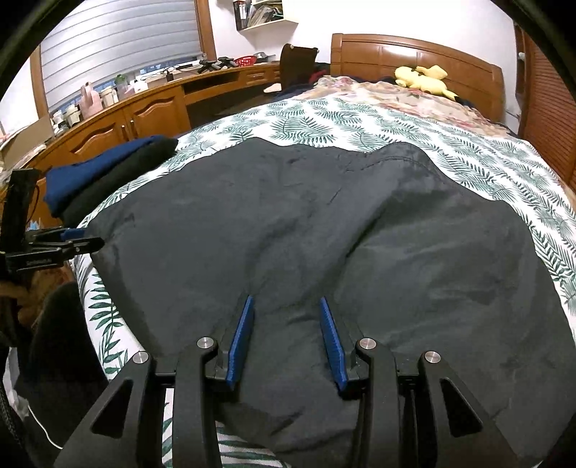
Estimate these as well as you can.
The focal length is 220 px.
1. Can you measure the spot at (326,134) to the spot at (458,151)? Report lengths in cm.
about 39.9 cm
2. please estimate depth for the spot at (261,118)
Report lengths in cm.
about 68.8 cm
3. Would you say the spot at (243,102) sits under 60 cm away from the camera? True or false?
false
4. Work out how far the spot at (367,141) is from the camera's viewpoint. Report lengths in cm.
about 48.0 cm
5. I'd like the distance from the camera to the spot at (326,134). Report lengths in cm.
about 51.9 cm
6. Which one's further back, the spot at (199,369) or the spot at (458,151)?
the spot at (458,151)
